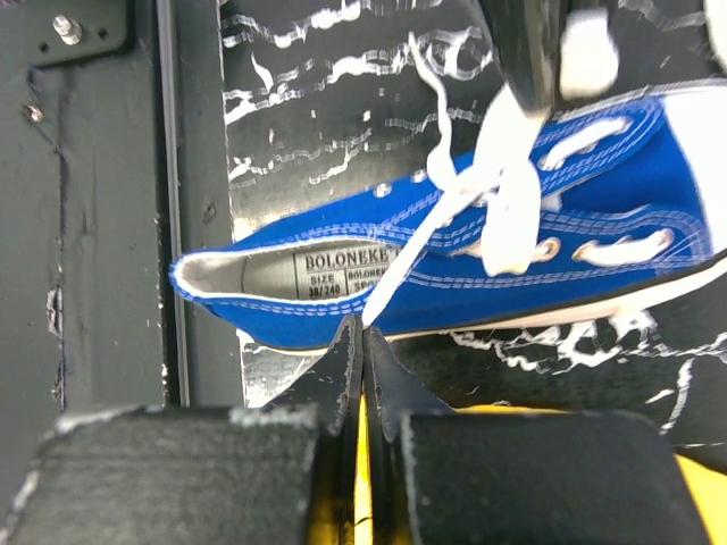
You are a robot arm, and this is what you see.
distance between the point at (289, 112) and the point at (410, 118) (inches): 2.7
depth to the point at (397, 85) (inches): 9.4
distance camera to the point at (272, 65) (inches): 10.0
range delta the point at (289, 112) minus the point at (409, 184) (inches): 2.4
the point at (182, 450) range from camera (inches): 1.3
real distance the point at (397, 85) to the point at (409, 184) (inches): 3.3
